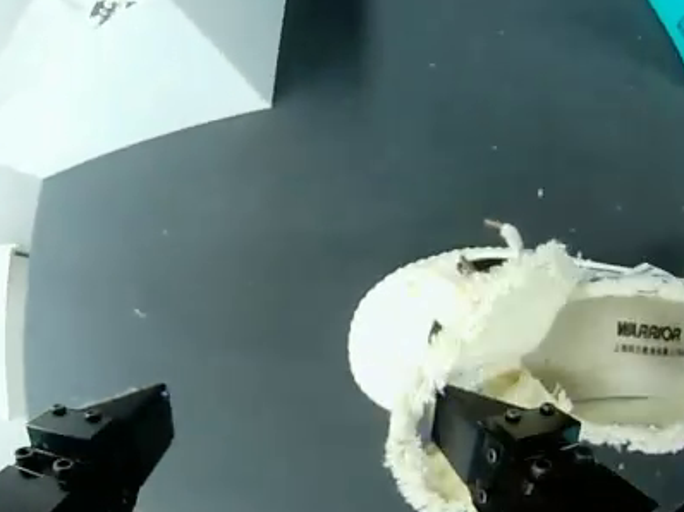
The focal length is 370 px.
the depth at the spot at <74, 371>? Roughly 30.6 cm from the viewpoint.
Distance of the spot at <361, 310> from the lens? Approximately 19.4 cm.
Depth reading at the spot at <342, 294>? Somewhere near 23.8 cm.
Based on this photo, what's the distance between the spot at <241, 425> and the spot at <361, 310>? Straight line: 13.7 cm.
